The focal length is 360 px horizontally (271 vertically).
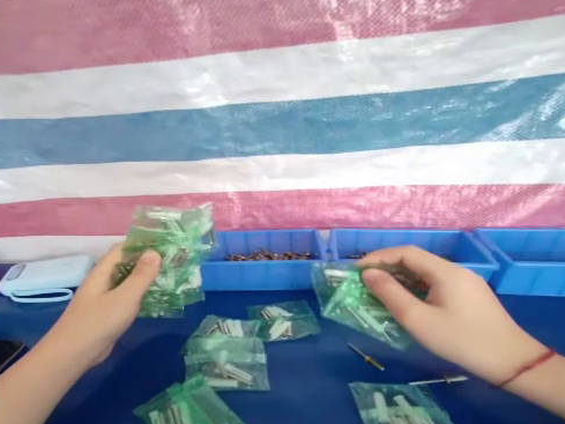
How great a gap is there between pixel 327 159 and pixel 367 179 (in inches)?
2.32

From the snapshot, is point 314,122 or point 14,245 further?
point 14,245

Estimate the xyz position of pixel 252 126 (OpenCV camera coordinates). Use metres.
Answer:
(-0.036, -0.119, 0.417)

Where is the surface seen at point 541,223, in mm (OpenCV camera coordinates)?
(281, 22, 450)

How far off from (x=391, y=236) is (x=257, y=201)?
169 mm

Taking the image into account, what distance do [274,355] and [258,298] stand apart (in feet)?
0.323

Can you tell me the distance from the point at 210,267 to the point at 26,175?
12.26 inches

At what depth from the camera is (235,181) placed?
46.7 cm

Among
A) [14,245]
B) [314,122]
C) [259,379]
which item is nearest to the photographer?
[259,379]

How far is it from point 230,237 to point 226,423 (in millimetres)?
276

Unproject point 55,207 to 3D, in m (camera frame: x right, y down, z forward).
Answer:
(-0.318, -0.010, 0.477)

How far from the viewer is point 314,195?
0.470 m

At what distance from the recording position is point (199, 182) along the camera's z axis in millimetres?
465

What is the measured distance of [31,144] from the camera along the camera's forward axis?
17.25 inches

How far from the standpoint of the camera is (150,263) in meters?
0.271

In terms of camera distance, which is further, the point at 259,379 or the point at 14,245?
the point at 14,245

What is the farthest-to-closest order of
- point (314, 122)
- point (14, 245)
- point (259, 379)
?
point (14, 245) → point (314, 122) → point (259, 379)

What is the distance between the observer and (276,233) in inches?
17.76

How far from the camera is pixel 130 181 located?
0.464 metres

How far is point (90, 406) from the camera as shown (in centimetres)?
23.9

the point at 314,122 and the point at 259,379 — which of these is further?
the point at 314,122

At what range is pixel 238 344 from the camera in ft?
0.946

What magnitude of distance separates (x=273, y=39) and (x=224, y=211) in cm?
24.0
